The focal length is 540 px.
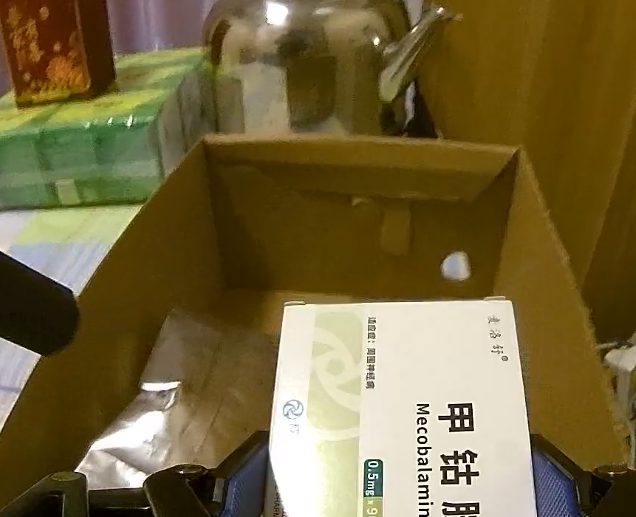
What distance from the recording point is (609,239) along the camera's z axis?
76.1 centimetres

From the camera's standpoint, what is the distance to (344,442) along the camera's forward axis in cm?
13.0

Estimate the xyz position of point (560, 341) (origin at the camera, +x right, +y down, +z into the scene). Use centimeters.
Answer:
(10.8, 3.6, 22.9)

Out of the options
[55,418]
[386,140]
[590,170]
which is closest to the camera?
[55,418]

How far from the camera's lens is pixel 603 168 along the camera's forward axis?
695mm

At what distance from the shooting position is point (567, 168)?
702 millimetres

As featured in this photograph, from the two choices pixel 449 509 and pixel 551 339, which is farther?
pixel 551 339

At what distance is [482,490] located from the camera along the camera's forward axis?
0.381ft

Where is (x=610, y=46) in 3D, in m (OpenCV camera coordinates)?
(0.358, -0.279, 0.595)

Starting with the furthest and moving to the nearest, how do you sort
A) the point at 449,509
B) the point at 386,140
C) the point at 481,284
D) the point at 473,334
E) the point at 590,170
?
the point at 590,170 > the point at 481,284 > the point at 386,140 > the point at 473,334 > the point at 449,509

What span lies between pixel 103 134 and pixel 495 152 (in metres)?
0.363

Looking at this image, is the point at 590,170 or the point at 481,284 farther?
the point at 590,170

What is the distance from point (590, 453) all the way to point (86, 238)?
0.469 meters

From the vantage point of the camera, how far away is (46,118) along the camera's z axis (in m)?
0.514

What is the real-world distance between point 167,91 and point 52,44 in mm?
140

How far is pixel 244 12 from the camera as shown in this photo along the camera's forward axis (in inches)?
20.69

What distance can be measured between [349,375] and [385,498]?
34 millimetres

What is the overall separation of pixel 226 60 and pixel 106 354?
15.14 inches

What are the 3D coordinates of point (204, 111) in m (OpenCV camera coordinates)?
(-0.131, -0.167, 0.609)

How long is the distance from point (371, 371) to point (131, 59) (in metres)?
0.639

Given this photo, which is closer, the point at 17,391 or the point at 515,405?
the point at 515,405

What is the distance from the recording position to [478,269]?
388 millimetres

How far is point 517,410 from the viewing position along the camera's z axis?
0.127 m
